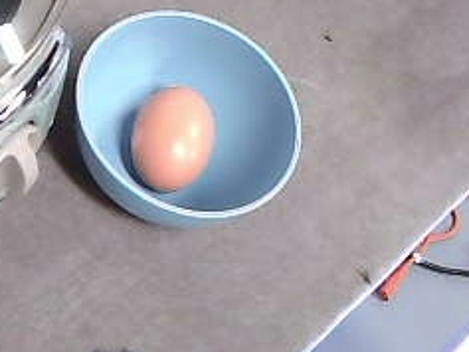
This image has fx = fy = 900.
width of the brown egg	1.7 inches.
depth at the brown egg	18.0 inches.
